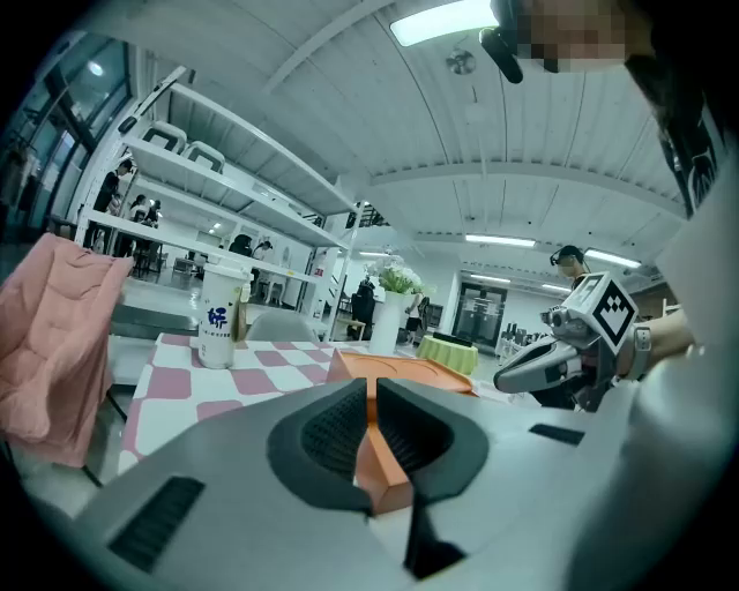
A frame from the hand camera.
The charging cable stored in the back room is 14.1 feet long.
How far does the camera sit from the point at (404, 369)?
12.7 in
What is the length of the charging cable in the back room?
14.1 feet
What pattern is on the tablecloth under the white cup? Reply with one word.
Checkered
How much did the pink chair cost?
I can't tell the chair's price from the photo.
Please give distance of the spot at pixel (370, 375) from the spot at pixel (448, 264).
183.4 in
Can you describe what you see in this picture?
A gripper is holding the edge of an orange object at a checkered table with a white cup and a vase of flowers, in a large white room with shelves, a pink chair and several people.
